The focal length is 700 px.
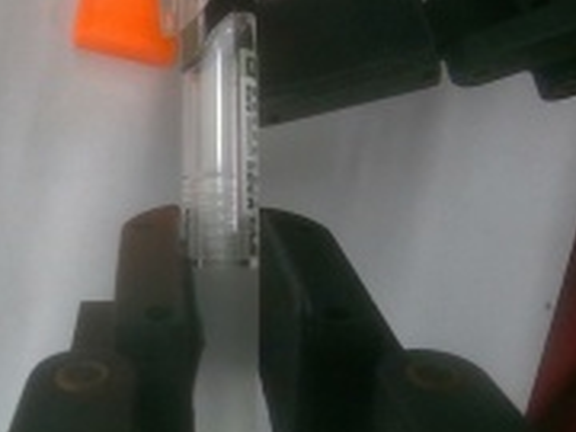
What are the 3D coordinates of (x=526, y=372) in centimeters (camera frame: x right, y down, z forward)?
(6.2, 4.2, 19.9)

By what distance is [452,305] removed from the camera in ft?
0.63

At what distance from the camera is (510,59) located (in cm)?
12.8

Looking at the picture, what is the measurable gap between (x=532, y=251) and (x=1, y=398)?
14.3 cm

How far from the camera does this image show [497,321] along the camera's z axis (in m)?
0.20

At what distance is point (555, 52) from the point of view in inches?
5.03

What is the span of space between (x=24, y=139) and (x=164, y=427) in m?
0.10

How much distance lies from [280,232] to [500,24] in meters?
0.06

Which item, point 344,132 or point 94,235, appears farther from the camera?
point 344,132

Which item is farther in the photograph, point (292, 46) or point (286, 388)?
point (292, 46)

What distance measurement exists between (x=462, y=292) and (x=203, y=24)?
129 millimetres

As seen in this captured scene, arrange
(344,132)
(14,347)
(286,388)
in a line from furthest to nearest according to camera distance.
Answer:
(344,132) → (14,347) → (286,388)

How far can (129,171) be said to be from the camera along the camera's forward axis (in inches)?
6.43

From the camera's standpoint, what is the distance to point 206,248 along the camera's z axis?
0.289ft

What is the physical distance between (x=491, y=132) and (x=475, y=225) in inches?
1.00

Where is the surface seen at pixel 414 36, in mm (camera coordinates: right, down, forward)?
(20, -30, 123)

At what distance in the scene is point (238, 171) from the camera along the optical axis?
8.7 cm

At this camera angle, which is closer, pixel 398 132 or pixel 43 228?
pixel 43 228

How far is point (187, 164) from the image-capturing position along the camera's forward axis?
8.8 centimetres

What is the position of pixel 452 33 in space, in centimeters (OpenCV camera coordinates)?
(2.8, -3.2, 12.9)

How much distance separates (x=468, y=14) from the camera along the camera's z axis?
0.13 metres

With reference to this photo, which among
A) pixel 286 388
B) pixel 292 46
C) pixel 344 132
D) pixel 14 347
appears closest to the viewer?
pixel 286 388
